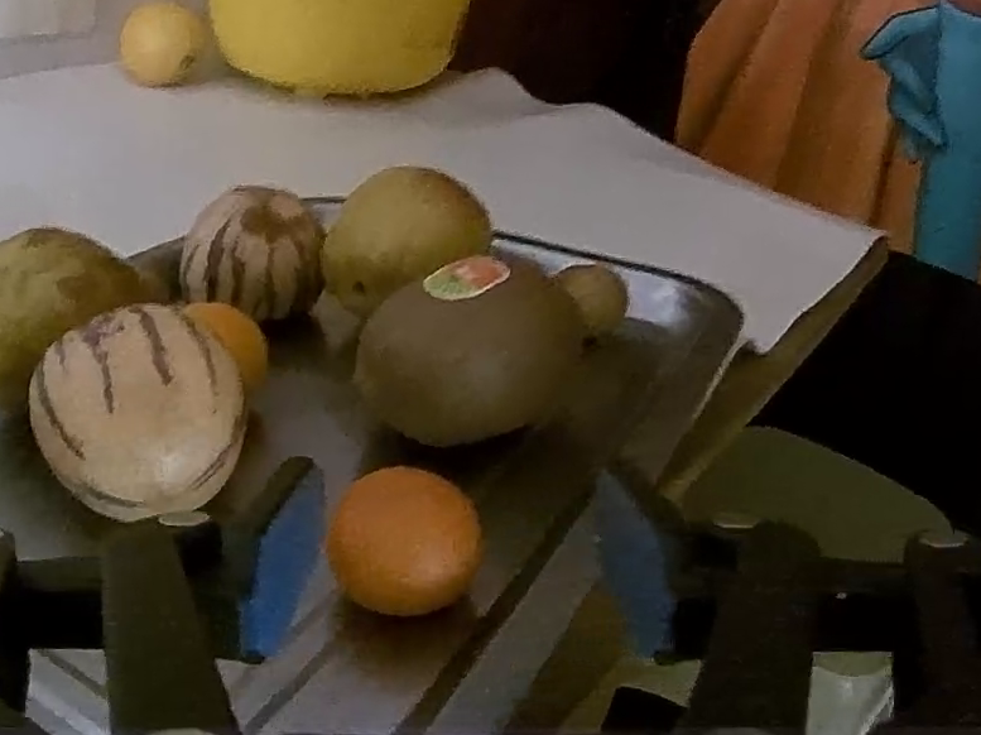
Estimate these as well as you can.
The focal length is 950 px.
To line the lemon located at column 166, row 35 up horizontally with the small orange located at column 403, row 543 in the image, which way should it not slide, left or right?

left

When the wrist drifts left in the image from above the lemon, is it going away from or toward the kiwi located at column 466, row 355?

away from

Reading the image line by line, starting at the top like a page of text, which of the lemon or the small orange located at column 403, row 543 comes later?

the small orange

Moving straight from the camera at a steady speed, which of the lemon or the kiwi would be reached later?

the lemon

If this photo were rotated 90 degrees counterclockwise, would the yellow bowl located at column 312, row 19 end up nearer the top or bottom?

bottom

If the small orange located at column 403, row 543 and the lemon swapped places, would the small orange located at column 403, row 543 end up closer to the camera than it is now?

no

